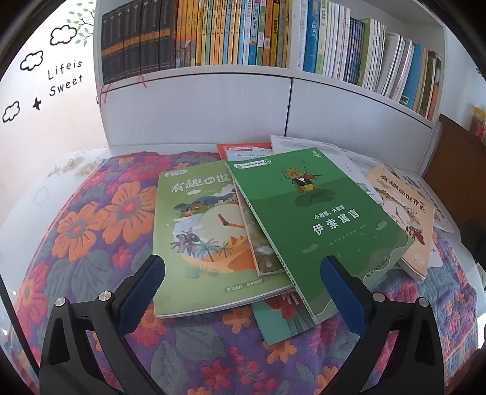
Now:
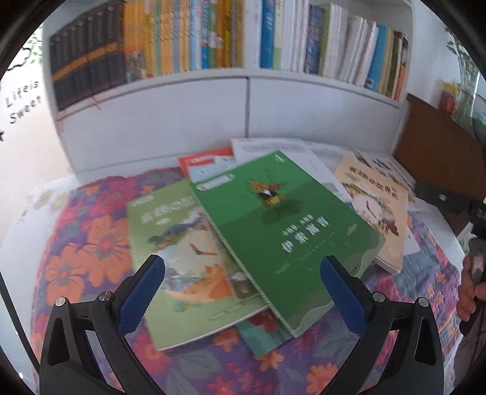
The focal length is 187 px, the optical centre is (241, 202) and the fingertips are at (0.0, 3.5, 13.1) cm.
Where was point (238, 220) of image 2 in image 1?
[271, 198]
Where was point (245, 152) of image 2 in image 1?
[283, 146]
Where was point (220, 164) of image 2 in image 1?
[258, 153]
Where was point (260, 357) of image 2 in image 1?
[270, 345]
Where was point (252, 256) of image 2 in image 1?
[281, 232]
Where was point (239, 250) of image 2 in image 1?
[269, 224]
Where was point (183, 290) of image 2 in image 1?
[201, 257]
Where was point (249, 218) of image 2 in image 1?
[283, 198]
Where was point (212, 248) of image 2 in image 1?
[240, 221]
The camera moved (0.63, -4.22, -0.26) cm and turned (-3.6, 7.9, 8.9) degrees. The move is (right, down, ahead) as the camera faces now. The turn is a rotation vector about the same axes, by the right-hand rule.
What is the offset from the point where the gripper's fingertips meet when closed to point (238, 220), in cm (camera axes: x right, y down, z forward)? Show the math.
In image 1: (271, 198)
Lens distortion: small
With the camera's turn undone = (271, 198) rotated by (3.6, -7.9, -8.9) degrees = (243, 184)
Parallax in y = 184 - 220 = -36 px
Pixels from centre = 184 - 202 = -18 px
Depth = (focal length * move down - pixels from centre * move ahead) / parallax = (187 * (-4.22) - (-18) * (-0.26)) / (-36) = (-789.14 - 4.68) / (-36) = -793.82 / (-36) = 22.1 cm
Right of the camera = (x - centre x) * depth / focal length = (238 - 241) * 22.1 / 187 = -0.4 cm
Down from the camera = (y - centre y) * depth / focal length = (220 - 202) * 22.1 / 187 = 2.1 cm
From the fingertips = (right, down, depth) - fingertips = (-0.4, 2.1, 22.1) - (0.0, 3.5, 13.1) = (-0.4, -1.4, 9.0) cm
Between the fingers? no
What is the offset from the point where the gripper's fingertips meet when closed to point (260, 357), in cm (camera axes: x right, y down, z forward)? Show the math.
In image 1: (270, 345)
Lens distortion: too large to triangulate
Depth: about 13.5 cm
Right of the camera: about 1.9 cm
Down from the camera: about 15.1 cm
From the fingertips = (right, down, depth) - fingertips = (1.9, 15.1, 13.5) - (0.0, 3.5, 13.1) = (1.9, 11.6, 0.4) cm
Between the fingers? no
